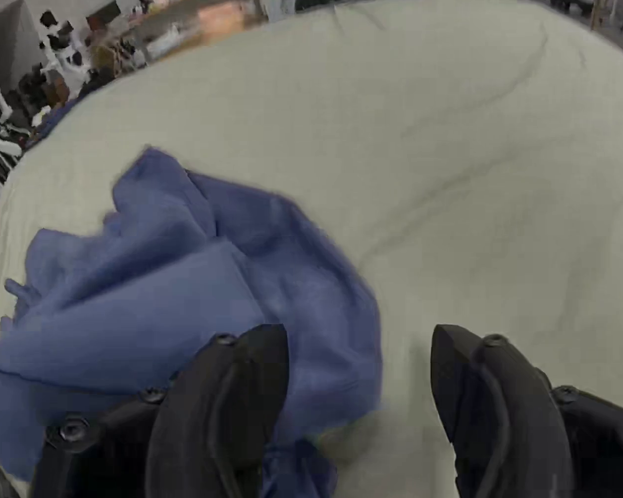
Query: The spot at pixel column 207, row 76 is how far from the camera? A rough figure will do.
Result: 430 millimeters
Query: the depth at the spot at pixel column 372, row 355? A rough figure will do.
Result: 135 millimeters
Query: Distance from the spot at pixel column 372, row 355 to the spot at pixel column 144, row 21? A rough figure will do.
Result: 1641 millimeters
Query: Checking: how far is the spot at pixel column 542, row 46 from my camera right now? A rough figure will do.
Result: 262 millimeters
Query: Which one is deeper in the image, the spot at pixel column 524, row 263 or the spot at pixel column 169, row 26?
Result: the spot at pixel column 169, row 26
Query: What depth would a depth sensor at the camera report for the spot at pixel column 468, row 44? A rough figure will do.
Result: 294 millimeters
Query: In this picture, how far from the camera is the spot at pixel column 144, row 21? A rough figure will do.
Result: 928 millimeters
